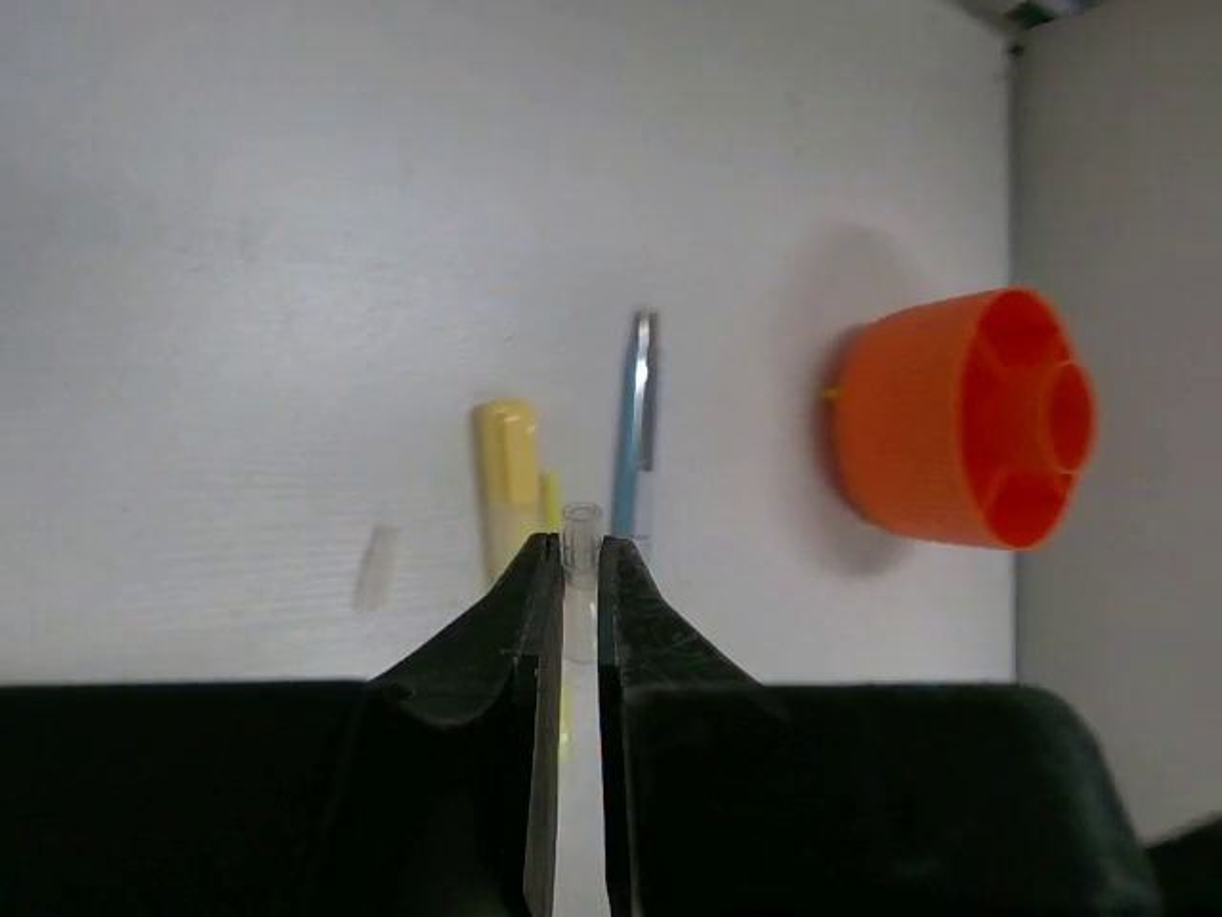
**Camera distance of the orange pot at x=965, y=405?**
416 mm

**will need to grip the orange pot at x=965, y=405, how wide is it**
145 mm

